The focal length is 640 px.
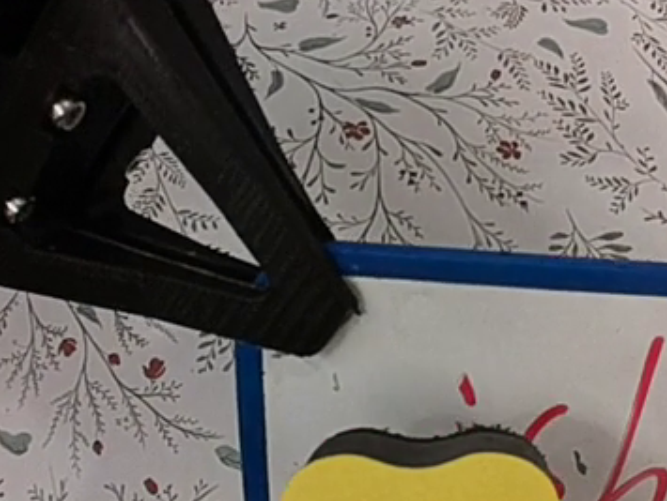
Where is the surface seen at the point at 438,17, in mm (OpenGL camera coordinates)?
(71, 163, -423)

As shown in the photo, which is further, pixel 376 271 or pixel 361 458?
pixel 376 271

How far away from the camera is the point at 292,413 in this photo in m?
0.131

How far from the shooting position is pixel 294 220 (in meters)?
0.114

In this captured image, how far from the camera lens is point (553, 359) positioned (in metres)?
0.115

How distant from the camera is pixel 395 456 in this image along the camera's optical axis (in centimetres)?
8.4

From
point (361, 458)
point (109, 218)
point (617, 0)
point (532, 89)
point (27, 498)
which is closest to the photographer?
point (361, 458)

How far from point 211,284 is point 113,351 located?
0.227 metres

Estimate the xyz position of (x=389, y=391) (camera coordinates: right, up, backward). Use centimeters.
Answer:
(1.1, -2.8, -12.5)

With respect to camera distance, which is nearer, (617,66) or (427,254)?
(427,254)

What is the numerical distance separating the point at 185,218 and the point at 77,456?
0.145 m

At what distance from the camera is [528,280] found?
0.113 meters

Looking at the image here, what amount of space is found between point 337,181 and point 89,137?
246mm

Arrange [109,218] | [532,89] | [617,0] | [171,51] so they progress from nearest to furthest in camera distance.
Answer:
[171,51], [109,218], [532,89], [617,0]

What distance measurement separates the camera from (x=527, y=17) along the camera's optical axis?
1.348ft

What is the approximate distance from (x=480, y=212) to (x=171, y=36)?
0.813ft

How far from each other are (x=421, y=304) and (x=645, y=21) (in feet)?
1.252

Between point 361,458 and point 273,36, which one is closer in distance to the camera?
point 361,458

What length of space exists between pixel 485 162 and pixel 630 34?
0.520 feet

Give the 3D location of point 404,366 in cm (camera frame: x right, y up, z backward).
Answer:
(1.4, -2.3, -12.3)

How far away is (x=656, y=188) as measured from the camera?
1.050 ft

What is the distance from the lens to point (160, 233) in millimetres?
139

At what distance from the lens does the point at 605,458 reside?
0.118 meters
